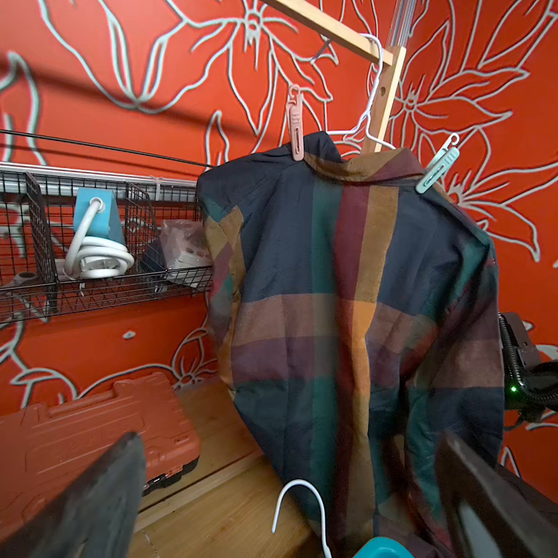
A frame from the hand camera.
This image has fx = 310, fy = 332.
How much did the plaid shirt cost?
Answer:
Can't tell from the photo.
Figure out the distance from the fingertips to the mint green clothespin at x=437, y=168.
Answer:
Approx. 36.1 centimetres
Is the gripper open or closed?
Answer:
It's open.
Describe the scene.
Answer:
A dark plaid shirt hangs from a wooden frame, held with clothespins, in front of a red wall with white flower outlines. To the left, a black wire basket holds a coiled white cable and other items, above an orange-red plastic case on a wooden surface. A white hanger hook and part of a teal object show at the bottom.
